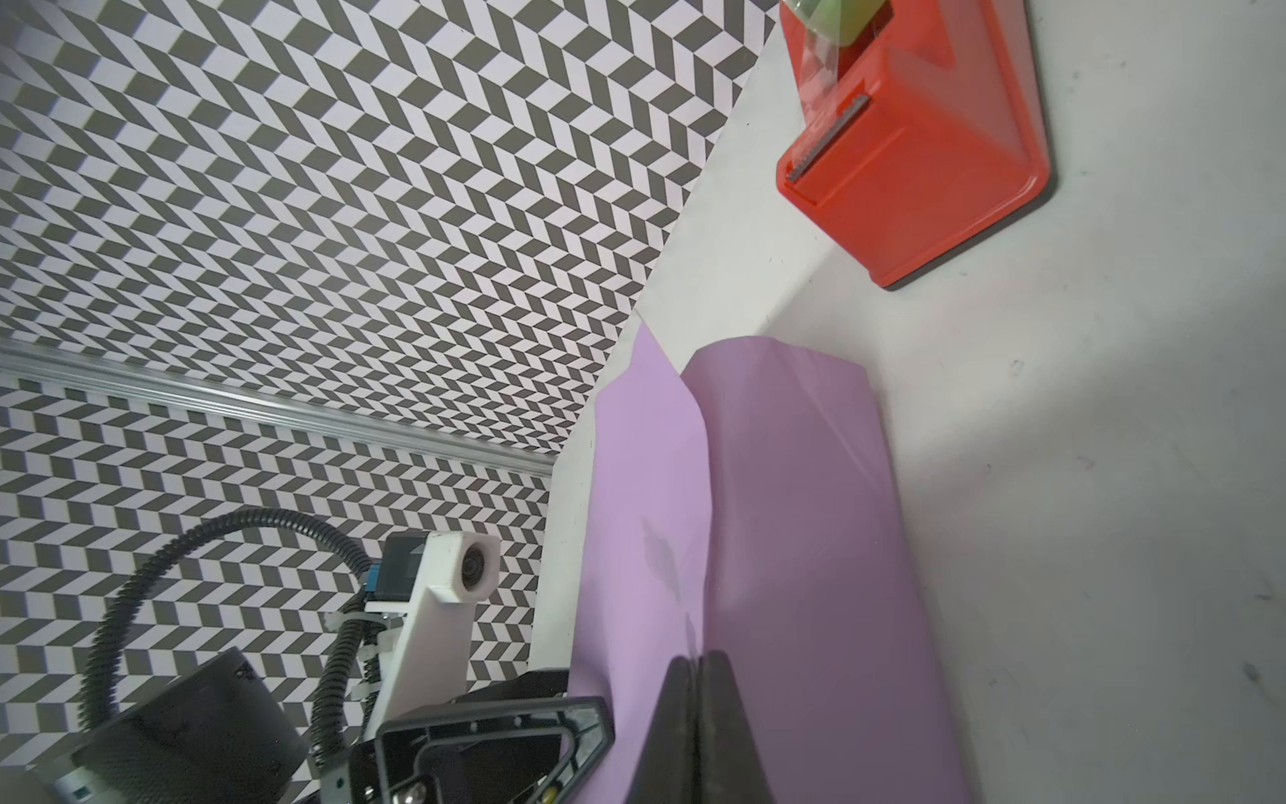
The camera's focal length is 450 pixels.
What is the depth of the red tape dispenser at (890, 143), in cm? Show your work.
Actual span ≈ 6.8 cm
Opposite edges: (794, 143), (1047, 143)
Span in the image = 1047 - 794 = 253 px
Depth = focal length · actual span / span in the image = 450 · 6.8 / 253 = 12.1 cm
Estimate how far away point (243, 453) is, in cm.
65.5
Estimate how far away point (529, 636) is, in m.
0.716
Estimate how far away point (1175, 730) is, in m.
0.089
